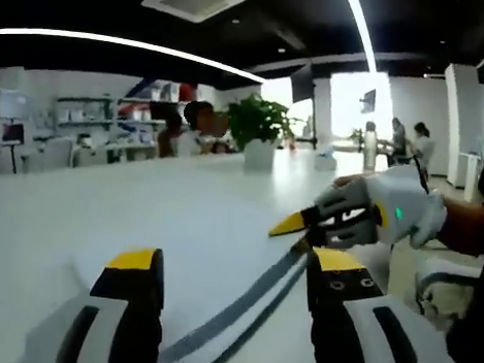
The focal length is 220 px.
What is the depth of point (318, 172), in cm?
87.6
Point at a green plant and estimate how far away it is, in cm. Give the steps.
Pixel: (259, 119)
Edges: (229, 126), (286, 111)
Apparent size = sqrt((286 - 229)**2 + (126 - 111)**2) = 59 px
Actual size ~ 25.4 cm
Distance from the camera = focal length * actual size / apparent size = 220 * 25.4 / 59 = 94.7 cm
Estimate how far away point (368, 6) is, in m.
2.165
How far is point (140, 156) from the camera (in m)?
3.706
